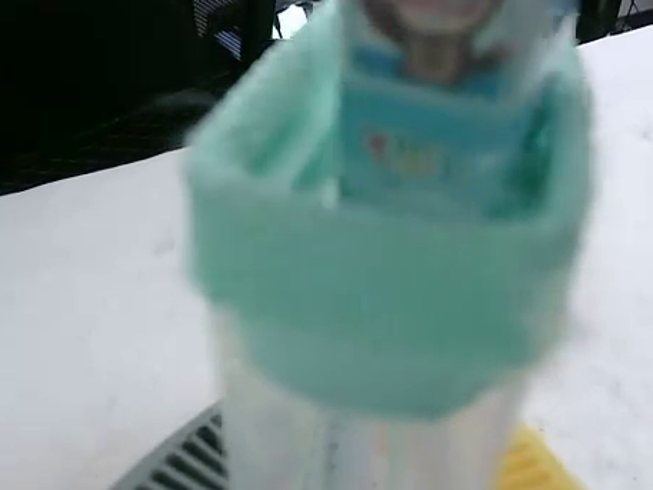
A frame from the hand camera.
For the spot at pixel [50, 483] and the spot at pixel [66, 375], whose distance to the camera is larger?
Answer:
The spot at pixel [66, 375] is the more distant one.
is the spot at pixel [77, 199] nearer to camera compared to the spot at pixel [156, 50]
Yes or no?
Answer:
yes
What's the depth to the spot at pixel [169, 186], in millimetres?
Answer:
Maybe 448 millimeters.
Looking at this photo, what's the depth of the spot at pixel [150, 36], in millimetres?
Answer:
Estimated at 604 millimeters.
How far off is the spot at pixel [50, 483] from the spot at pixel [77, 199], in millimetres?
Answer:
That's roughly 214 millimeters.
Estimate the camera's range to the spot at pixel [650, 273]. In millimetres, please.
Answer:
About 374 millimeters.
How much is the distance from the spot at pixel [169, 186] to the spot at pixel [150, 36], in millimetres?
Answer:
Around 223 millimeters.
